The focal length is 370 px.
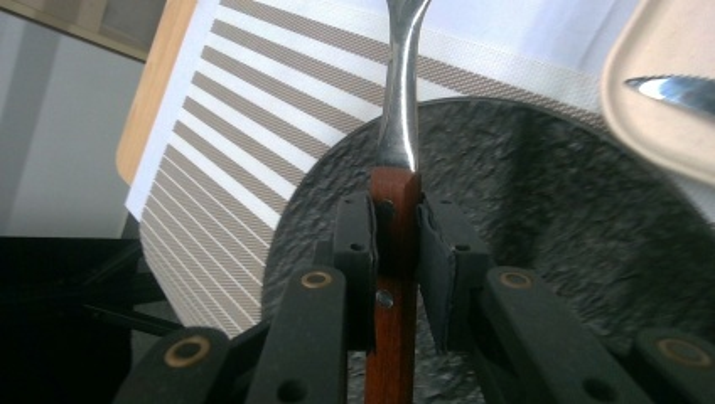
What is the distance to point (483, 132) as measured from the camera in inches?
6.24

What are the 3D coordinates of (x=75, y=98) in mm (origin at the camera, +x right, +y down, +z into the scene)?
(-866, -318, 1109)

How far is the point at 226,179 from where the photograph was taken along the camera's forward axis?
276 millimetres

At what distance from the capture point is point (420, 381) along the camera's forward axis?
175mm

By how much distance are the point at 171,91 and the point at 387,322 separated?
0.313 metres

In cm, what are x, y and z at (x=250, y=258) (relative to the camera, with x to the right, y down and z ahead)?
(-7.6, 4.0, 25.8)

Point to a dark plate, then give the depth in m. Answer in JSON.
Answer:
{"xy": [548, 209], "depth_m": 0.147}

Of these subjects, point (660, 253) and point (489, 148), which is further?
point (489, 148)

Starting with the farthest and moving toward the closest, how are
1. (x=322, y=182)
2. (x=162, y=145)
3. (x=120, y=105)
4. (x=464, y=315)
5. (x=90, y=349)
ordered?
1. (x=120, y=105)
2. (x=90, y=349)
3. (x=162, y=145)
4. (x=322, y=182)
5. (x=464, y=315)

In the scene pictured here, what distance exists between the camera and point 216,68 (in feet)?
0.956

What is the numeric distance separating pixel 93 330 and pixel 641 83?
1.365 meters

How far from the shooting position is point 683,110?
0.136 metres

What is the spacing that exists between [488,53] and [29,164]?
140.5 cm

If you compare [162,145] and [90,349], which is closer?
[162,145]

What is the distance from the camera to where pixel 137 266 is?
4.078 ft

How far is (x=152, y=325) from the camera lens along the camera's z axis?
1.058m

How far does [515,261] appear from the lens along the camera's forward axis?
0.157m

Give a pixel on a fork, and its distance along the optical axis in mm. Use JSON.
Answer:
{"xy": [402, 101], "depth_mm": 91}

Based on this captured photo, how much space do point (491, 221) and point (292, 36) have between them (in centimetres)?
18.4
